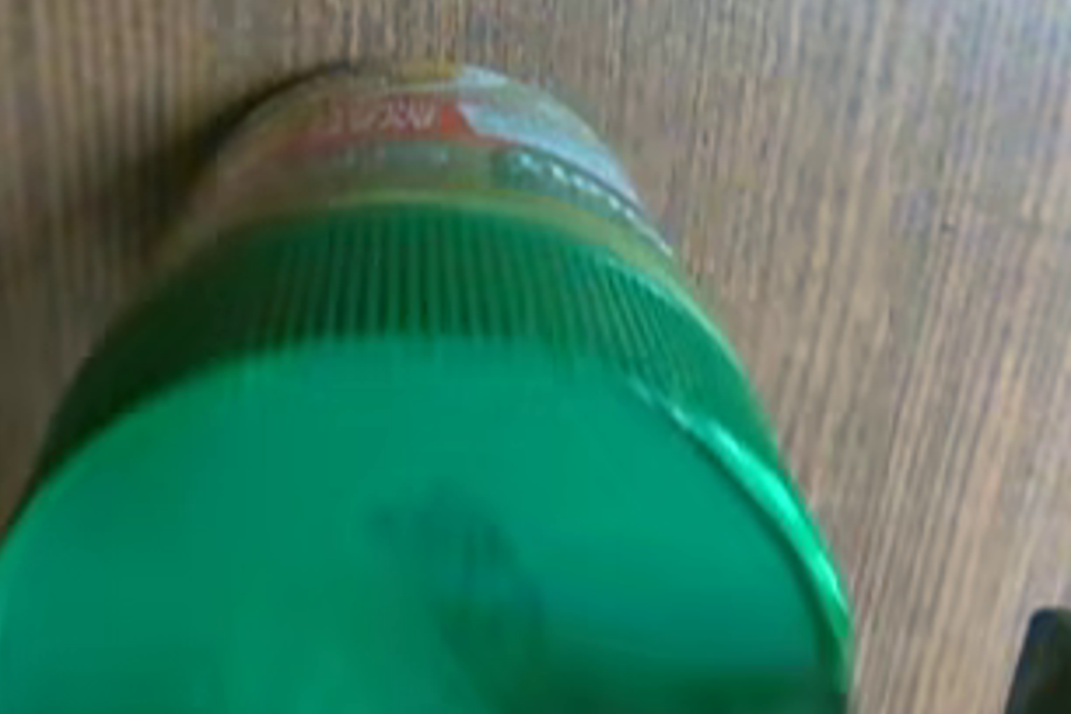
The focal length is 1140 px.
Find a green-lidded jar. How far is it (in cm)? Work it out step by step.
Position in the image: (414, 628)
Endpoints: (36, 477), (785, 477)
Size in pixels = 785 - 36 = 749 px
True size: about 5.1 cm
Distance from the camera = focal length * true size / size in pixels = 1140 * 5.1 / 749 = 7.8 cm
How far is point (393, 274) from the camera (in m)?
0.08
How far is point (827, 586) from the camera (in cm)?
8.0
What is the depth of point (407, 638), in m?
0.08
